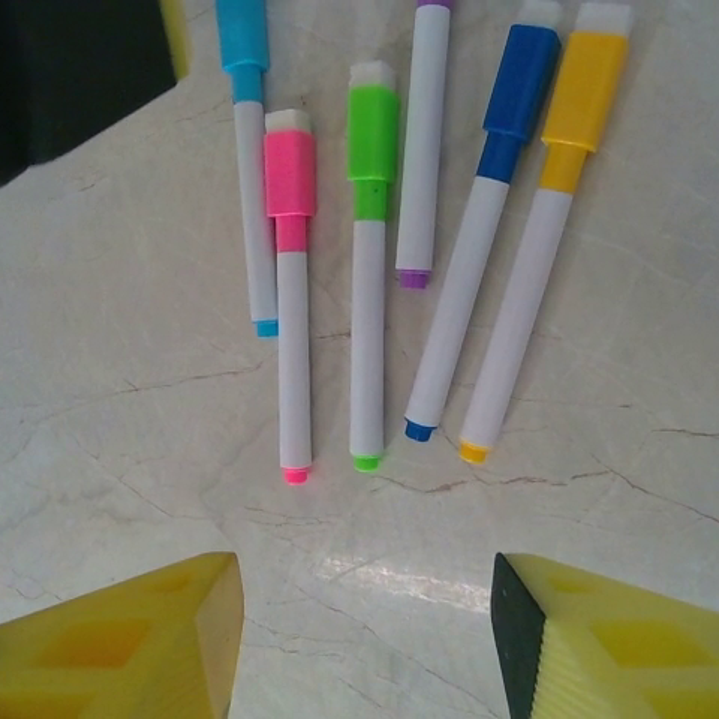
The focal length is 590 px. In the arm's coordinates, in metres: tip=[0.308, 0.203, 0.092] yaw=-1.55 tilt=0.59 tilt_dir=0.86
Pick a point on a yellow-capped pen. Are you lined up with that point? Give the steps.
Yellow-capped pen: pixel (593, 63)
Spot straight below the gripper: (495, 467)
Error right in the picture ≈ 0.025 m
Error up in the picture ≈ 0.099 m
Picture right, in the arm's axes = (cos(yaw), sin(yaw)) = (cos(-1.55), sin(-1.55)) = (0.021, -1.000)
Picture up, in the arm's axes = (-sin(yaw), cos(yaw)) = (1.000, 0.021)
Move = error right × picture right + error up × picture up = 0.025 × (0.021, -1.000) + 0.099 × (1.000, 0.021) = (0.100, -0.023) m
Goal = tip + move = (0.308, 0.203) + (0.100, -0.023) = (0.408, 0.180) m
Distance to move = √(0.100² + (-0.023)²) = 0.103 m
Lined up (within 0.02 m)? 0.103 ≥ 0.02, so no
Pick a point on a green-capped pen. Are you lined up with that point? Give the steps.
Green-capped pen: pixel (373, 101)
Spot straight below the gripper: (495, 467)
Error right in the picture ≈ -0.029 m
Error up in the picture ≈ 0.099 m
Picture right, in the arm's axes = (cos(yaw), sin(yaw)) = (cos(-1.55), sin(-1.55)) = (0.021, -1.000)
Picture up, in the arm's axes = (-sin(yaw), cos(yaw)) = (1.000, 0.021)
Move = error right × picture right + error up × picture up = -0.029 × (0.021, -1.000) + 0.099 × (1.000, 0.021) = (0.098, 0.031) m
Goal = tip + move = (0.308, 0.203) + (0.098, 0.031) = (0.406, 0.234) m
Distance to move = √(0.098² + 0.031²) = 0.103 m
Lined up (within 0.02 m)? 0.103 ≥ 0.02, so no
